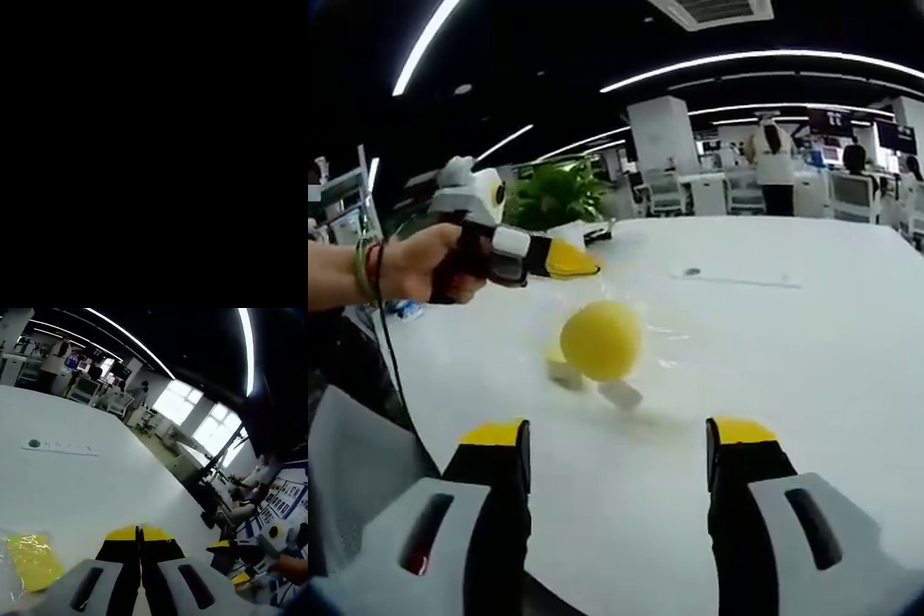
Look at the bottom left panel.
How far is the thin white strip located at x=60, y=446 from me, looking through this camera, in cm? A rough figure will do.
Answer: Roughly 37 cm.
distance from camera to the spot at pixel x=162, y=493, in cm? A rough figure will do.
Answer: Roughly 56 cm.
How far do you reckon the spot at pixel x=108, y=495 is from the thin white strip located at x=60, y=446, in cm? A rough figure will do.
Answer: Roughly 23 cm.
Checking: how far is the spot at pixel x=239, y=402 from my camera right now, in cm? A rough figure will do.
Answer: Roughly 331 cm.
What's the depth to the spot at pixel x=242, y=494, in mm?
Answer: Roughly 1777 mm.
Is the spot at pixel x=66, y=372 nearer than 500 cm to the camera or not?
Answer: Yep.
